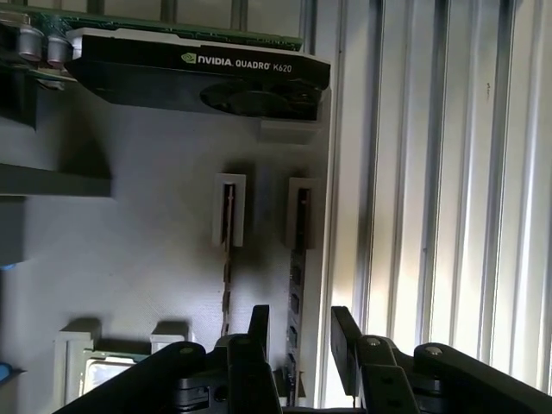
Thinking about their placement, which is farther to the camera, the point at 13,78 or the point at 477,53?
the point at 477,53

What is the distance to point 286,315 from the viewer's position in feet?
0.630

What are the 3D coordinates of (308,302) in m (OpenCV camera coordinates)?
(0.018, 0.052, 0.195)

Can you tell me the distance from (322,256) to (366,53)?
11.9 cm

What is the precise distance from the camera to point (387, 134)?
0.196 metres

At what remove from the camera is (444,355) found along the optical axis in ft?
0.336

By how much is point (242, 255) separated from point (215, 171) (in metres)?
0.049

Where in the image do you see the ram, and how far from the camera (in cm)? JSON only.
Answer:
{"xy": [297, 276], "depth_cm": 18.8}

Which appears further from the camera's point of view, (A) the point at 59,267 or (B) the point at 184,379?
(A) the point at 59,267

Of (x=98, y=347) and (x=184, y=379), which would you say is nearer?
(x=184, y=379)

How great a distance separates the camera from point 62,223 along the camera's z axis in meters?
0.179

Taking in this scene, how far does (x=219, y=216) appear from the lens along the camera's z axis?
0.565ft

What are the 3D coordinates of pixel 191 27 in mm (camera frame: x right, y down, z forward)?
(-28, -60, 111)

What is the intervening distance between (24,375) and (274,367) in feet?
0.442

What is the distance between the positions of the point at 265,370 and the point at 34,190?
104mm

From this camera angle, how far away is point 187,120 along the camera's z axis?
0.183 metres

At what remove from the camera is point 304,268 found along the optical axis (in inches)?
7.07

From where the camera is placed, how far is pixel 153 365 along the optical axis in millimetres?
94

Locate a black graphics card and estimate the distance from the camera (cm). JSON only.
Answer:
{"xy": [199, 78], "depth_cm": 11.6}
